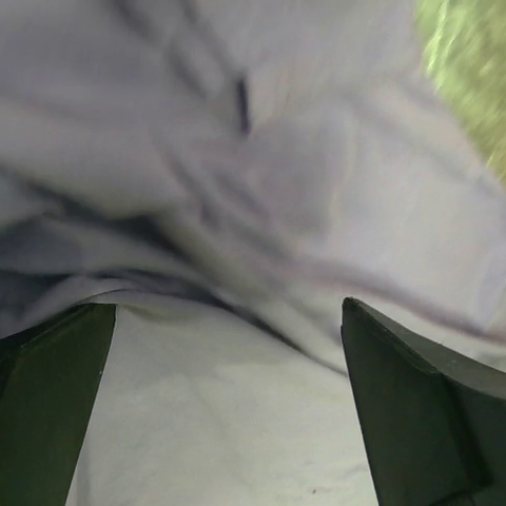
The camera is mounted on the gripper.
L/R offset to the cloth at x=82, y=168 = left by 4.1 cm
